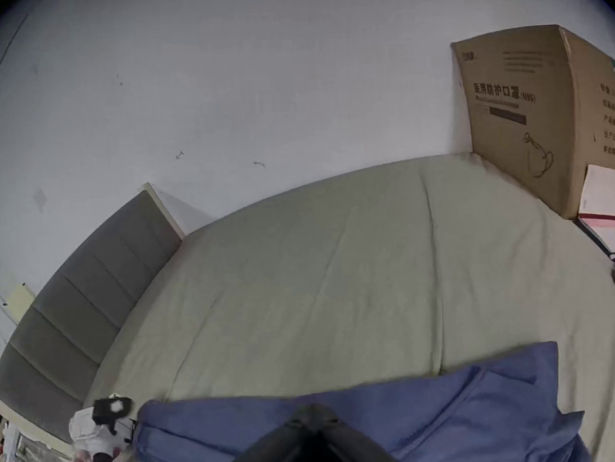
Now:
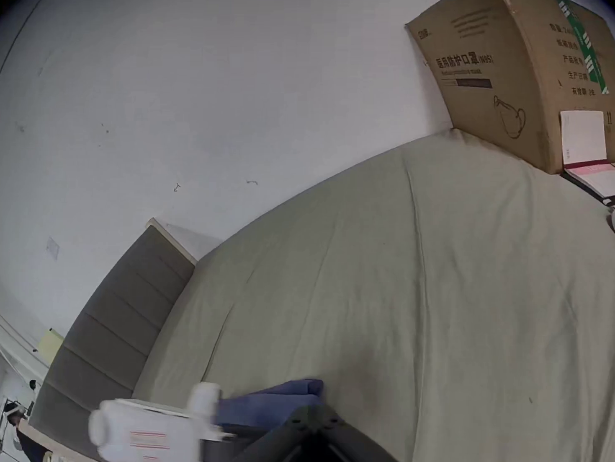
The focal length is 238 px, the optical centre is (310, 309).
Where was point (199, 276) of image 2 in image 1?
[186, 252]
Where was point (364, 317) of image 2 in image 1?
[374, 325]
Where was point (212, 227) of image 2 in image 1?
[207, 203]
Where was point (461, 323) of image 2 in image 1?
[473, 346]
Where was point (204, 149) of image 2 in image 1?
[218, 120]
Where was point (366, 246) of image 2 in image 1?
[379, 252]
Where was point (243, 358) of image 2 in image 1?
[232, 349]
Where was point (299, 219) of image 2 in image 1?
[304, 210]
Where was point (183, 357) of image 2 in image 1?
[161, 337]
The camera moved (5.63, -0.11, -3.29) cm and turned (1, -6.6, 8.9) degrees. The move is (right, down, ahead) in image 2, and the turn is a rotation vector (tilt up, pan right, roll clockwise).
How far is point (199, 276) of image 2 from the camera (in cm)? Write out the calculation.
Match in image 1: (186, 252)
Lens distortion: too large to triangulate
Depth by eye ~ 106.7 cm
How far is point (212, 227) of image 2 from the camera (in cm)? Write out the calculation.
Match in image 1: (207, 203)
Lens distortion: too large to triangulate
Depth by eye ~ 116.3 cm
